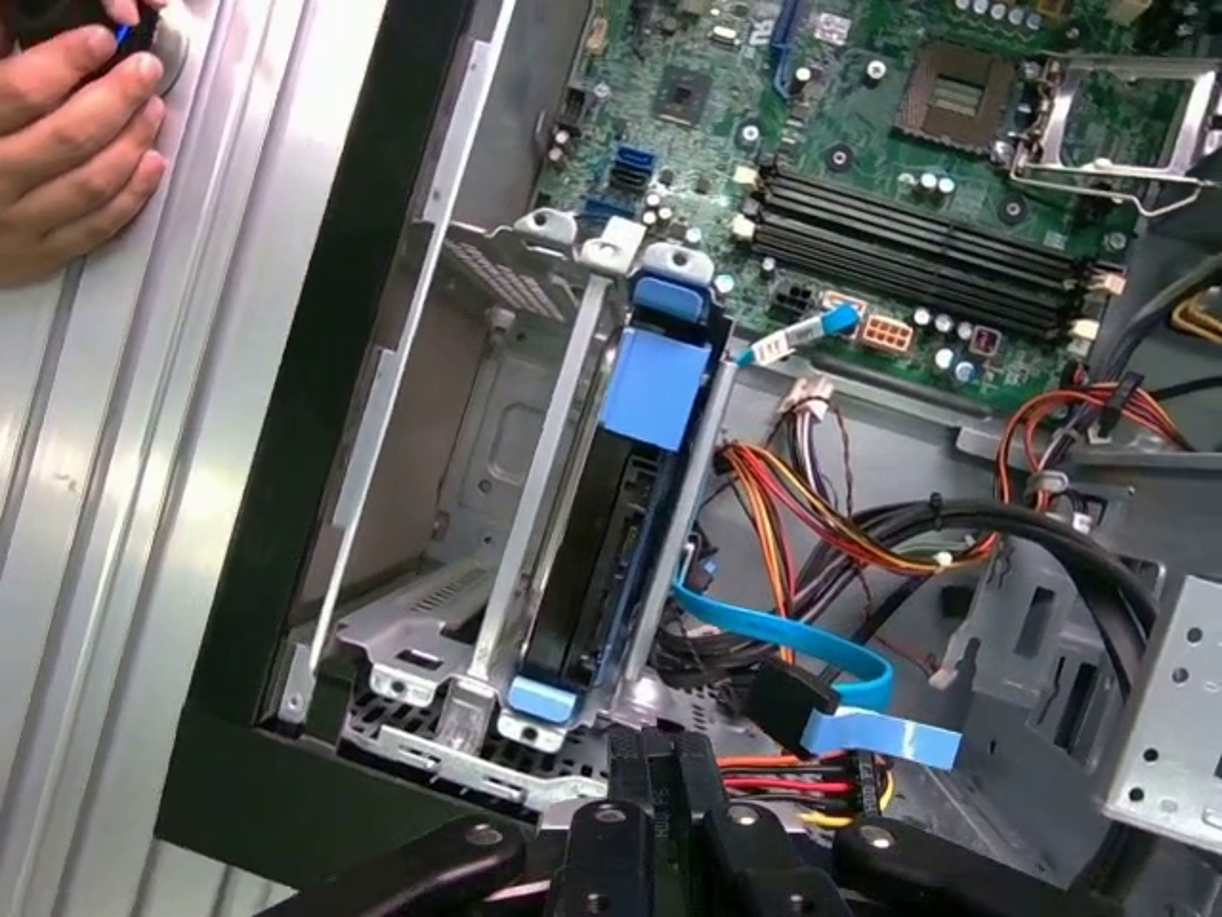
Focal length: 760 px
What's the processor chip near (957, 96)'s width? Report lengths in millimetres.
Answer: 40 mm.
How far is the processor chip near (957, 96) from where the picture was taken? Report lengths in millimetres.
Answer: 312 mm.
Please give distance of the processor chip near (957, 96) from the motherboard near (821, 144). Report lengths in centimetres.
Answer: 5.8 cm.
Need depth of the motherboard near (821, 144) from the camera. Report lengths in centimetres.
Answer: 31.8 cm.
